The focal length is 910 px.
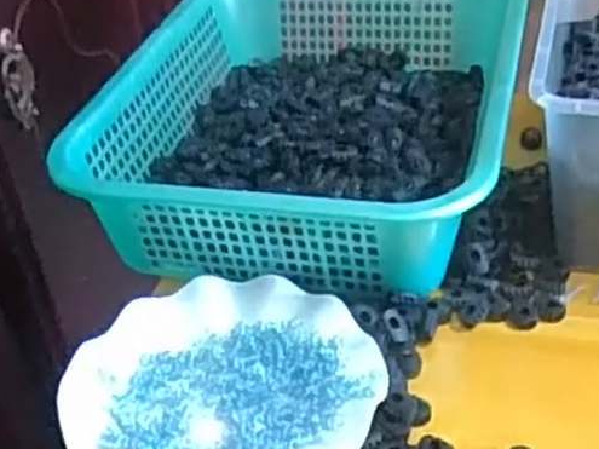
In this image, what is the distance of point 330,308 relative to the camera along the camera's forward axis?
0.58 meters

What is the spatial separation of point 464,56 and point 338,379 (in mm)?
404

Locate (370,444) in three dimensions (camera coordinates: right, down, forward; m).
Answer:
(0.040, 0.123, 0.508)

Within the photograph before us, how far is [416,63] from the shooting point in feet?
2.78

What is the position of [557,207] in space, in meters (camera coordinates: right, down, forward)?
(0.170, -0.011, 0.599)

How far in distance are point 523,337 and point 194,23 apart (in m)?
0.42

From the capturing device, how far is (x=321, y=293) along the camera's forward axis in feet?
1.96

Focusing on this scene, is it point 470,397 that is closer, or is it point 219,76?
point 470,397

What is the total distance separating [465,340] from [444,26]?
0.36 metres

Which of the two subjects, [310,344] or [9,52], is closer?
[310,344]

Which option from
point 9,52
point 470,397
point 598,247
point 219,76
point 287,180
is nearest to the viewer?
point 470,397

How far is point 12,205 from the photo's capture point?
2.658ft

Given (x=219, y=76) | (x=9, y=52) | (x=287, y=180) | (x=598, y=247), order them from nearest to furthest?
(x=598, y=247)
(x=287, y=180)
(x=9, y=52)
(x=219, y=76)

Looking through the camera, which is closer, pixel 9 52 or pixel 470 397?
pixel 470 397

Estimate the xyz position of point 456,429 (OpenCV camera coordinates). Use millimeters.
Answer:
(90, 116, 516)

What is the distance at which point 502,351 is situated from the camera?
564 mm

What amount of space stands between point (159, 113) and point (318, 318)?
26.1 cm

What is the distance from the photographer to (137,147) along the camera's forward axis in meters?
0.71

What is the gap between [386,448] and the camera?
50.5 cm

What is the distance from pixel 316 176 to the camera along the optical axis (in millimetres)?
655

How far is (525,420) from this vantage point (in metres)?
0.52

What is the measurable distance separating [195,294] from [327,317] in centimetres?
9.6

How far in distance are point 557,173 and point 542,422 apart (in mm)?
159
